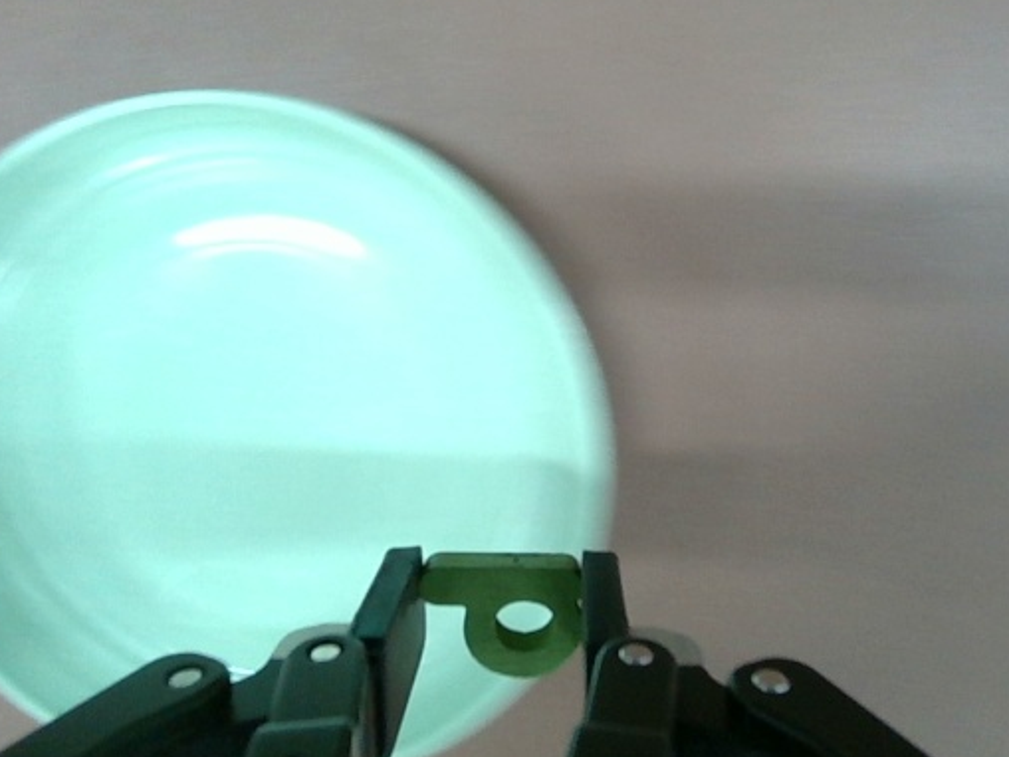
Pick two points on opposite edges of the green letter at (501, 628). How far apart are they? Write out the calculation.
Real span ~ 2.5 cm
Opposite edges: (501, 553), (501, 674)
Span in the image = 674 - 553 = 121 px
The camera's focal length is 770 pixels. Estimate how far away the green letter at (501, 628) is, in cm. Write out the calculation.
Depth = focal length * real span / span in the image = 770 * 2.5 / 121 = 15.9 cm
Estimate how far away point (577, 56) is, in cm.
21.2
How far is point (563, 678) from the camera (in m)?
0.247
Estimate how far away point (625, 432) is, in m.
0.232
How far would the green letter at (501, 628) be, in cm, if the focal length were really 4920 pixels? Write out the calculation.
Depth = focal length * real span / span in the image = 4920 * 2.5 / 121 = 101.7 cm
